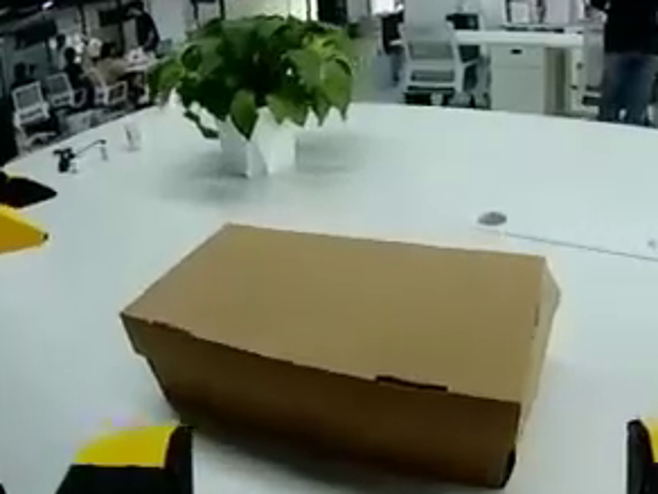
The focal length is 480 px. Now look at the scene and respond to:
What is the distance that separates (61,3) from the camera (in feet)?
17.692

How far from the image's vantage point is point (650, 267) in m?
0.438

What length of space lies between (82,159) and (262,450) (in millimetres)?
1246

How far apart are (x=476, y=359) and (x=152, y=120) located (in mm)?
1642

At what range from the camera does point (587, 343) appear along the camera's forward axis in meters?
0.364

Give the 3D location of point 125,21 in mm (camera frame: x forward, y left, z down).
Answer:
(6060, 3165, -3248)

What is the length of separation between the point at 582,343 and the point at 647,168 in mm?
506

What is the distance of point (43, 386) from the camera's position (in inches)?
16.28

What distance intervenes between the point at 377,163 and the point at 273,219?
0.833 ft

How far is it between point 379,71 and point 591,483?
5.076 meters

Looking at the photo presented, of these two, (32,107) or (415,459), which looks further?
(32,107)

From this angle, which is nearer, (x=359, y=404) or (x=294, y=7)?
(x=359, y=404)

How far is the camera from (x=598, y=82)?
2.532 m

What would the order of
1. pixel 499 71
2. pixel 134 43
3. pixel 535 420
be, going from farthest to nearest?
pixel 134 43 → pixel 499 71 → pixel 535 420

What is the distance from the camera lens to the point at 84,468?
88 mm

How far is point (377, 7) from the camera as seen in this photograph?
5.634 m

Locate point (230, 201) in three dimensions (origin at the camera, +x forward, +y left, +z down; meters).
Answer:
(0.782, 0.165, -0.074)

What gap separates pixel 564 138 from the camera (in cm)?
86.2

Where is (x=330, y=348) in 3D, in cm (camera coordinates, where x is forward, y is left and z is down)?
(28.6, 0.0, 6.2)

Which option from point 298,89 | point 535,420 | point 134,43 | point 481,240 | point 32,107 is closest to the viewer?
point 535,420

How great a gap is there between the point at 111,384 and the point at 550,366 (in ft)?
1.306

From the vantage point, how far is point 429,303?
0.309 metres

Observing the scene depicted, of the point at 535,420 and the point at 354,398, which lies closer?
the point at 354,398
